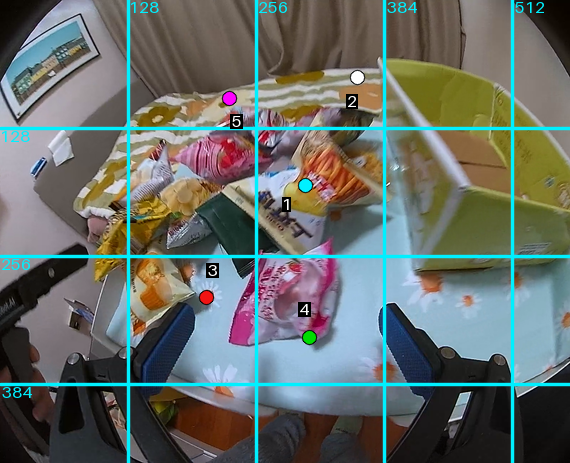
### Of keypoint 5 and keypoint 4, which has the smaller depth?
That would be keypoint 4.

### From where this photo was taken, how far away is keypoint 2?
Roughly 0.820 m.

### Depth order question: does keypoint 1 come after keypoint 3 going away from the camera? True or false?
false

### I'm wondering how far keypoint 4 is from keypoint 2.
It comes to 1.173 m.

